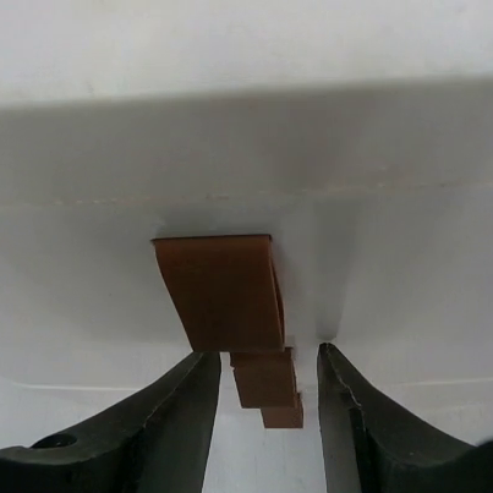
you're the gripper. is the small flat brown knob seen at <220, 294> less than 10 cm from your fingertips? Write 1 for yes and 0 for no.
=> 1
